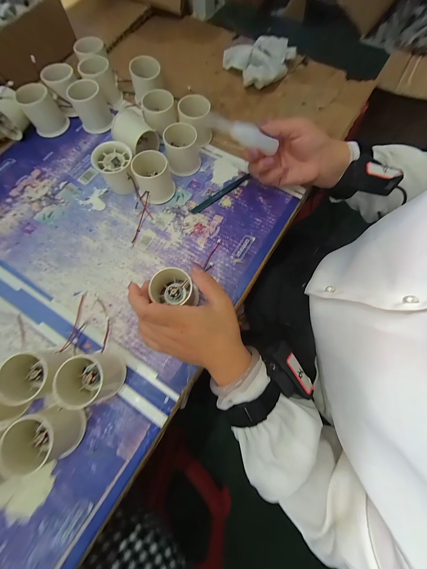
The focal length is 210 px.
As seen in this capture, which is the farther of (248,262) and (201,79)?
(201,79)

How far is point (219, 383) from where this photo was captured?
0.237 metres

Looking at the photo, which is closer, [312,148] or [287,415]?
[287,415]

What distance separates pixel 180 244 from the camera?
31.4 cm

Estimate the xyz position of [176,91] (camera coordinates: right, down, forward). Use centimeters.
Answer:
(-7.4, -37.9, 41.2)

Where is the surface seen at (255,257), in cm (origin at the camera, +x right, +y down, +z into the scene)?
(6.2, -3.9, 30.7)

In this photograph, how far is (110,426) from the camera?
0.246 m

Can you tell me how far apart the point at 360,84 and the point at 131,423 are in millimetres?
692

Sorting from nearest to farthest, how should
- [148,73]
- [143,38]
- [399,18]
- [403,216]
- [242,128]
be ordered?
[403,216], [242,128], [148,73], [143,38], [399,18]

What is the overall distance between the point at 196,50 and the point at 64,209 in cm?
43.9

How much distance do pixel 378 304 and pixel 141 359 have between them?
26.6cm

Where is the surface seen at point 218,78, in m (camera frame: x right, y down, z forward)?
(0.011, -0.422, 0.428)

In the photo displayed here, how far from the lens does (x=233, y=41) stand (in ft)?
1.488

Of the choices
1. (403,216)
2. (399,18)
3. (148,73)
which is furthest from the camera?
(399,18)

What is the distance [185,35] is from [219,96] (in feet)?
0.570

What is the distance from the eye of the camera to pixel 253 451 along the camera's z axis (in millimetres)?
237

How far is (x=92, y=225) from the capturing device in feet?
1.058

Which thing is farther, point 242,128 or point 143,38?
point 143,38

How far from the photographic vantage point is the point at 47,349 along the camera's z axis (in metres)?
0.269

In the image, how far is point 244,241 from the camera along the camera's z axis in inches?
12.38

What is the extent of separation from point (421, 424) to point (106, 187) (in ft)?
1.472

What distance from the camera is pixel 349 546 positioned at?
0.188 meters

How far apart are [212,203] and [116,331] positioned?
0.780ft
